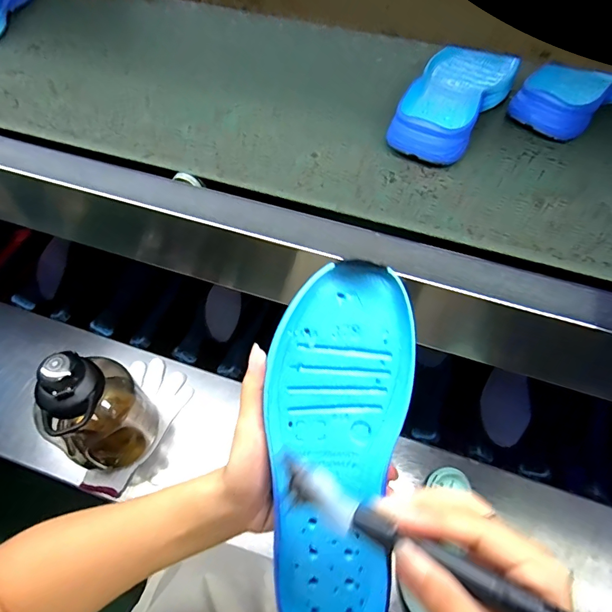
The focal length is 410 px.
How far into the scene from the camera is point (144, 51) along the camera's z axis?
54.3 centimetres

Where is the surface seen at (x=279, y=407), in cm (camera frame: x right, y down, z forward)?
(-1.8, 6.7, 27.3)

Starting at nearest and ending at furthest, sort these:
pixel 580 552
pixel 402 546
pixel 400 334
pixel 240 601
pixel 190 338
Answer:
pixel 402 546, pixel 400 334, pixel 240 601, pixel 580 552, pixel 190 338

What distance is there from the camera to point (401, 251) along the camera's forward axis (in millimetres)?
344

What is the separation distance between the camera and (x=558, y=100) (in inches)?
16.86

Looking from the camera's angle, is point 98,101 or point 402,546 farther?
point 98,101

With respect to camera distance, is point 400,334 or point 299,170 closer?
point 400,334

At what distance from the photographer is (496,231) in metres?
0.371

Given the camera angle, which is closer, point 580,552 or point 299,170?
point 299,170

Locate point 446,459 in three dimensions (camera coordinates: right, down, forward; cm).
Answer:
(22.1, 24.2, 64.7)

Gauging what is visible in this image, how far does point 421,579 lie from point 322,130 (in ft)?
1.361

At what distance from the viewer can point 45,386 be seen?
482mm

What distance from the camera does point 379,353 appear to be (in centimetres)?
26.9

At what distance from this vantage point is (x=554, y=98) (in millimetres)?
429

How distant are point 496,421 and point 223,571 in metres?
0.505

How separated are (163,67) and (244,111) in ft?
0.500

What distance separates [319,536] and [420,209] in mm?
286

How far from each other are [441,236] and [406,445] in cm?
41.7

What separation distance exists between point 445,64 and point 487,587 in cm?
53.0

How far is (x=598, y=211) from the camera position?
39.0cm

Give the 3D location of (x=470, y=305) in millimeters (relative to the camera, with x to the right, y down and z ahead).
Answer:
(287, 0, 718)

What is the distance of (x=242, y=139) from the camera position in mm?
437

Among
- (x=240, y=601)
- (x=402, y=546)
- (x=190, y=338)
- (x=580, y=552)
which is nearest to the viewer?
(x=402, y=546)
